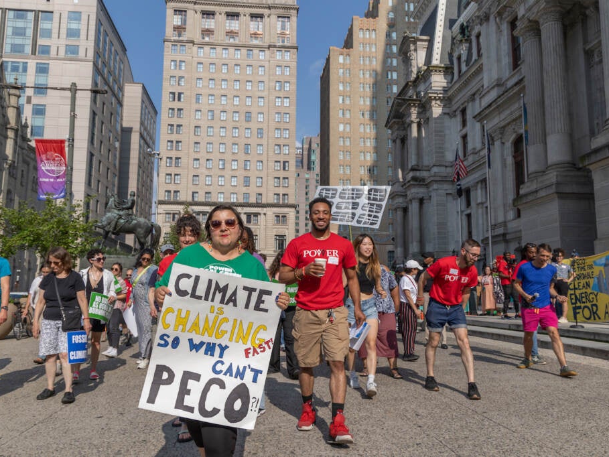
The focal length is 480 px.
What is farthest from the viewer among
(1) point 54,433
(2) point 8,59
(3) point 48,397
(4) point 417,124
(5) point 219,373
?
(2) point 8,59

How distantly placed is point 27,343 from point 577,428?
42.5 ft

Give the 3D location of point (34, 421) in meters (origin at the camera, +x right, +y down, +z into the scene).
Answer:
(-2.95, 2.10, 5.20)

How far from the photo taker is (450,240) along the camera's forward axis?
4657 cm

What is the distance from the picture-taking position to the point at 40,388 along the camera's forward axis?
7.02m

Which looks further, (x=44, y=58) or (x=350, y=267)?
(x=44, y=58)

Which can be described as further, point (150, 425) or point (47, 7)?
point (47, 7)

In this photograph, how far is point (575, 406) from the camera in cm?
559

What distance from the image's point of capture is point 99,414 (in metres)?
5.47

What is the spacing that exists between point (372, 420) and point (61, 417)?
11.4 feet

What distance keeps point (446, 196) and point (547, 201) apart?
87.4 ft

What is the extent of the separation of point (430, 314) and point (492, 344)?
606 centimetres

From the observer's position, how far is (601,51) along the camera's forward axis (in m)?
19.8

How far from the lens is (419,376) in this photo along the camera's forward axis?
7.76 m

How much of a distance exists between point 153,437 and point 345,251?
2600mm

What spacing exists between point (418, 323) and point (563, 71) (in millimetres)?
12923

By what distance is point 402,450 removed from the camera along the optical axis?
4.12m

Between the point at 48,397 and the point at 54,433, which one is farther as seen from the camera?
the point at 48,397

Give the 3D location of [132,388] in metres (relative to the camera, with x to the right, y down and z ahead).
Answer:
(-2.48, 2.31, 6.89)

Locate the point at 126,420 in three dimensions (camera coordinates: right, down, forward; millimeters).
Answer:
(-1941, 2091, 5205)

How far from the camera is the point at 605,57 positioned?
1777 cm

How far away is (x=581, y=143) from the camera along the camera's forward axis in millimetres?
21205

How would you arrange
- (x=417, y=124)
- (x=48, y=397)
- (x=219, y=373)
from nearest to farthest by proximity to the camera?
1. (x=219, y=373)
2. (x=48, y=397)
3. (x=417, y=124)
